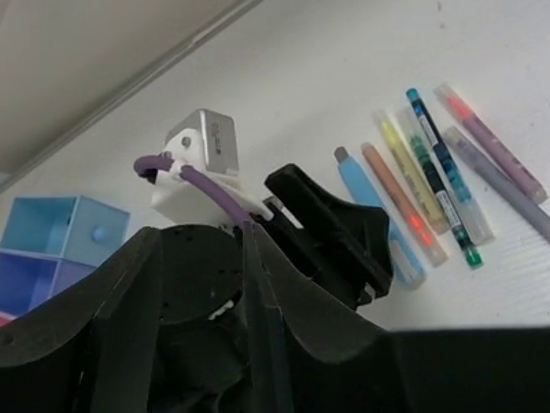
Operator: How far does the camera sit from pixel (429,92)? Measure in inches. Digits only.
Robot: 17.9
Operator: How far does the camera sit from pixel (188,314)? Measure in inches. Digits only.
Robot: 8.2
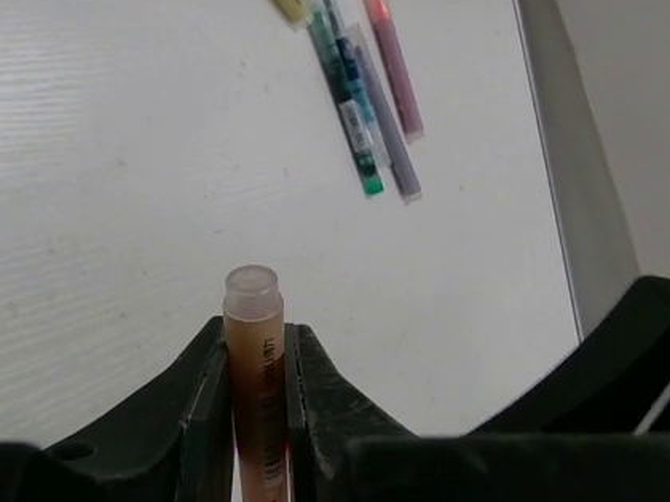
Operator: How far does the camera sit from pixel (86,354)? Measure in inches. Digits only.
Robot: 9.3
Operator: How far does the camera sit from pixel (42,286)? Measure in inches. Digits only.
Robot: 8.9
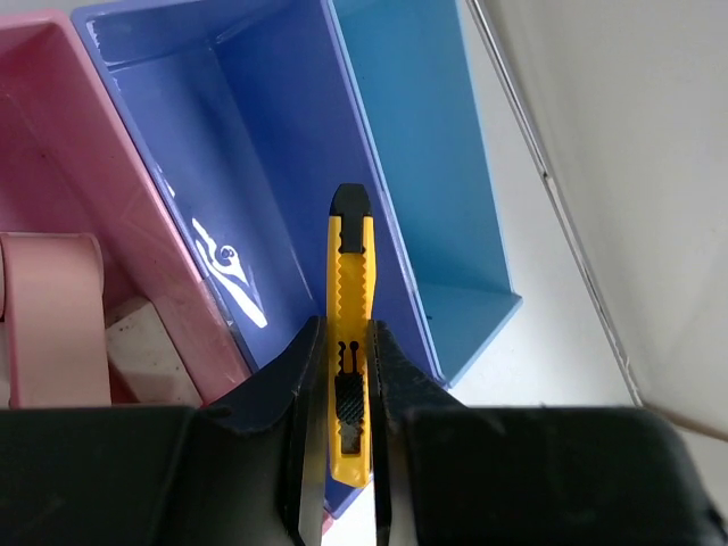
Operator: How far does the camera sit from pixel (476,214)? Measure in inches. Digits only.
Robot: 9.0
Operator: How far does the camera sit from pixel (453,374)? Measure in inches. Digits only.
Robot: 8.0
